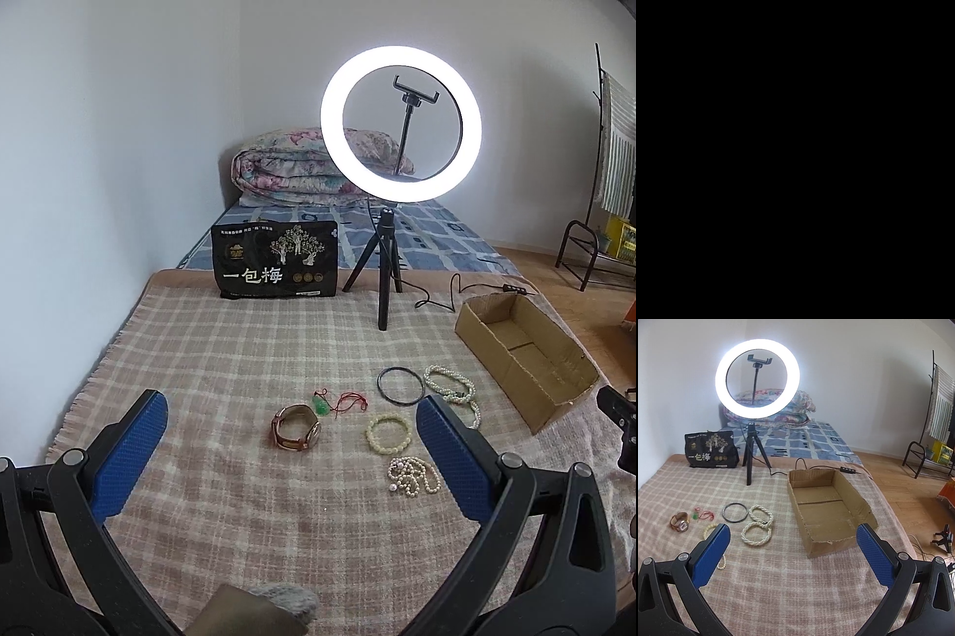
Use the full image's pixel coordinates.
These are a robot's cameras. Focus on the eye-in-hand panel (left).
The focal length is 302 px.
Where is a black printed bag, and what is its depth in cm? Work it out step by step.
Pixel: (275, 259)
Edges: (212, 260), (337, 258)
Size in pixels = √((337 − 212)² + (260 − 258)²) = 125 px
Physical size ≈ 23.4 cm
Depth = focal length × physical size ÷ size in pixels = 302 × 23.4 ÷ 125 = 56.5 cm
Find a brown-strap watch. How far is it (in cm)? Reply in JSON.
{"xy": [296, 428], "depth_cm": 34.7}
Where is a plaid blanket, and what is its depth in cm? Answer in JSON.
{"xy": [238, 353], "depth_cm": 45.9}
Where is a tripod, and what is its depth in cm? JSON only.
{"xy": [385, 274], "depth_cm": 49.7}
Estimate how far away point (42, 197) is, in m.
0.29
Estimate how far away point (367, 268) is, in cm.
71.9
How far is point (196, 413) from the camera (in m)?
0.36
